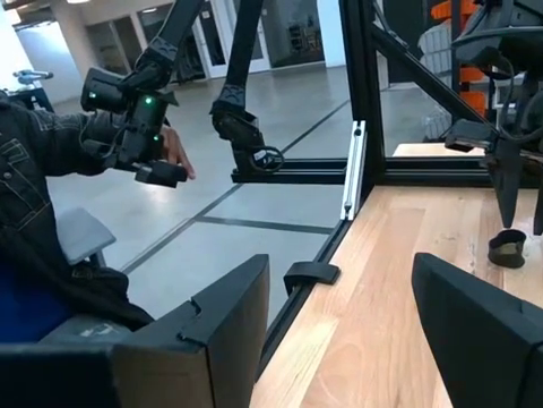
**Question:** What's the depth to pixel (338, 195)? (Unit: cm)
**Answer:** 244.2 centimeters or so.

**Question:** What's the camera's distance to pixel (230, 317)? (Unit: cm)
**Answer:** About 6.9 centimeters.

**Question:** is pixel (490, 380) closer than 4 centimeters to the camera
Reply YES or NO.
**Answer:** NO.

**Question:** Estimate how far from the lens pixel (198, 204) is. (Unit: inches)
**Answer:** Its depth is about 110.4 inches.

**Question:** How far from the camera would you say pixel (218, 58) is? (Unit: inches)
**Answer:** It's roughly 224.1 inches from the lens.

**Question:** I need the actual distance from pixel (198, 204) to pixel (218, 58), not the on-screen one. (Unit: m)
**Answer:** Around 3.657 meters.

